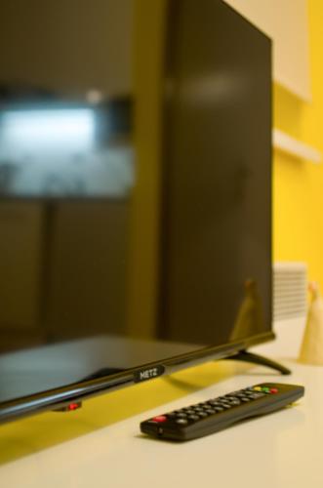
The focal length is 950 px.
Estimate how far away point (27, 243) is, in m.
0.78
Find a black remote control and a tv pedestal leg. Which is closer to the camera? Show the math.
Black remote control: pixel (221, 412), depth ≈ 86.1 cm
Tv pedestal leg: pixel (259, 361), depth ≈ 112.6 cm
Comparison: 86.1 < 112.6
Answer: black remote control
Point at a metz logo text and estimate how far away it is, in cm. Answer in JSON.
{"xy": [148, 373], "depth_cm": 91.5}
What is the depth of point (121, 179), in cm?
87.6
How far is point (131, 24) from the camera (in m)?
0.89
